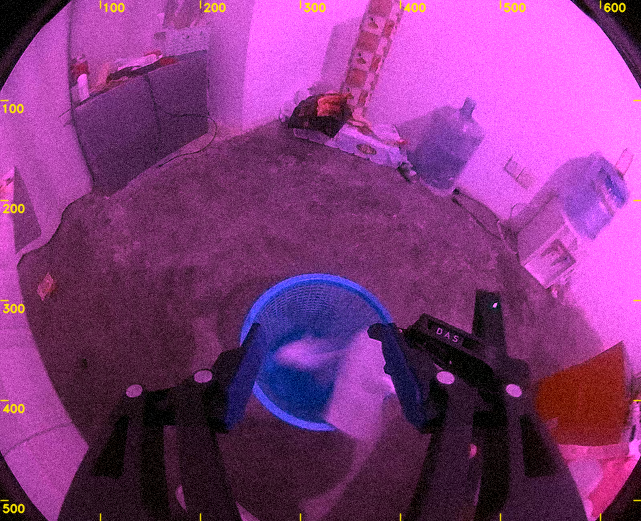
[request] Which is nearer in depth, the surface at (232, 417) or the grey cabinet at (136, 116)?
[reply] surface at (232, 417)
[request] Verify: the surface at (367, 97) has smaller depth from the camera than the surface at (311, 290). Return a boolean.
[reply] false
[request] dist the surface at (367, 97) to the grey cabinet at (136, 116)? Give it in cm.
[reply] 102.3
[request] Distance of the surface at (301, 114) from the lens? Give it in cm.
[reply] 90.5
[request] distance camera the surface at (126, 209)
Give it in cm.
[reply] 65.1
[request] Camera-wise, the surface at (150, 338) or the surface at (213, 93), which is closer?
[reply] surface at (150, 338)
